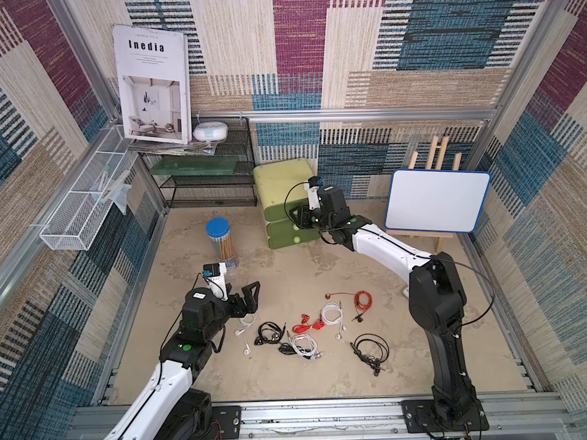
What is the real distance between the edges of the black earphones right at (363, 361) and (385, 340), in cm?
9.3
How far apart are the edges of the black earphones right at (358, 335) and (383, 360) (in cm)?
9.5
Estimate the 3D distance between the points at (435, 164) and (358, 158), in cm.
28.1
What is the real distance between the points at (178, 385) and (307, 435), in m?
0.387
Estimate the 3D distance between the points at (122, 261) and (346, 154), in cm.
85.5
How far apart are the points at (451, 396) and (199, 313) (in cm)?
55.2
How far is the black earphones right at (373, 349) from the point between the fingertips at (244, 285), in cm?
40.9
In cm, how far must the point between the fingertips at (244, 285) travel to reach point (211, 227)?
20.8
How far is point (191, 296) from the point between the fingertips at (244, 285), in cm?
21.4
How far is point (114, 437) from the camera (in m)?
0.441
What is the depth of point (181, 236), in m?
1.138
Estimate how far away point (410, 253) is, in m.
0.601
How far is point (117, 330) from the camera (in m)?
0.951
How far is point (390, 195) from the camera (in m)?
0.982
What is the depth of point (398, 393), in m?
0.797
